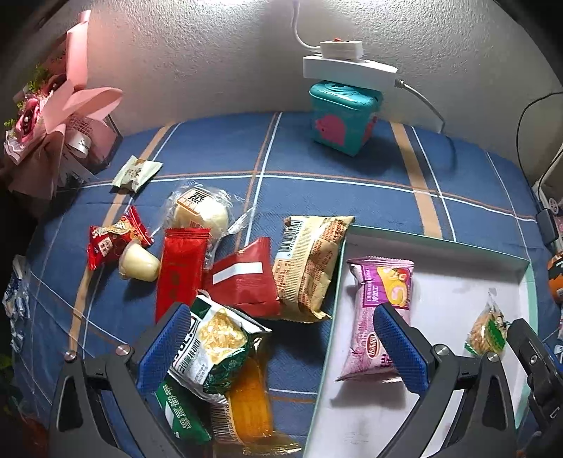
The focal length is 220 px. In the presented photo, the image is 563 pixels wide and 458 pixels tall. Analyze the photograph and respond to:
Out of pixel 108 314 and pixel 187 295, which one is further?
pixel 108 314

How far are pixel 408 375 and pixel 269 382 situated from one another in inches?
5.14

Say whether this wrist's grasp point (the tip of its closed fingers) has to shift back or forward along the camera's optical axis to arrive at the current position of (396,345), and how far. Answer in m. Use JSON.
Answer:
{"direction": "back", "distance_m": 0.050}

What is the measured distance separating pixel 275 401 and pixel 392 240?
18.0 centimetres

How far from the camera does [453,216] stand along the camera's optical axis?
211mm

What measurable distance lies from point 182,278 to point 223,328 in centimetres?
6.7

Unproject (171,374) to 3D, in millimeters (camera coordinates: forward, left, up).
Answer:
(116, 76, -93)

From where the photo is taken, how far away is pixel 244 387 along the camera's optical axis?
0.416 ft

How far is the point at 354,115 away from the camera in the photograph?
20.8cm

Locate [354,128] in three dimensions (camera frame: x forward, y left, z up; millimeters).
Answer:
(227, -90, 137)

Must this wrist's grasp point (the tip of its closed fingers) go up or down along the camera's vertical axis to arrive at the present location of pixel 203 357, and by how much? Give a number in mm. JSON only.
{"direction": "down", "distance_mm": 38}

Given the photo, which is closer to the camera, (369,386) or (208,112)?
(369,386)

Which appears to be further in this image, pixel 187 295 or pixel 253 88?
pixel 253 88

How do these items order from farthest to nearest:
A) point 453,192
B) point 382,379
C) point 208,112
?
point 208,112 → point 453,192 → point 382,379

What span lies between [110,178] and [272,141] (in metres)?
0.314

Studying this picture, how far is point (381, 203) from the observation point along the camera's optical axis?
22.8 cm

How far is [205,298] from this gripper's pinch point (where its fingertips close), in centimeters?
5.6

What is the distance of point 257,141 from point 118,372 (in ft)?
1.022

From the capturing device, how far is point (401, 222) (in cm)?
21.4

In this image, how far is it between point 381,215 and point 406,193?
54mm

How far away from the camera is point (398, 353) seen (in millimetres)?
77

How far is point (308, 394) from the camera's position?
15.1 cm

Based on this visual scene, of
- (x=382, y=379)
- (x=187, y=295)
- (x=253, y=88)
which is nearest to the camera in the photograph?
(x=382, y=379)

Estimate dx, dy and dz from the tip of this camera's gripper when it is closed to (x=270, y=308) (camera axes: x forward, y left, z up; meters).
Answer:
(0.022, 0.007, -0.014)

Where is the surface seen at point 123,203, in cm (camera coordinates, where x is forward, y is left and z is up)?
(26.9, 24.4, 5.9)

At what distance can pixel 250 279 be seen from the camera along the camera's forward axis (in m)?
0.155

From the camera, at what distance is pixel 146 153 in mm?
323
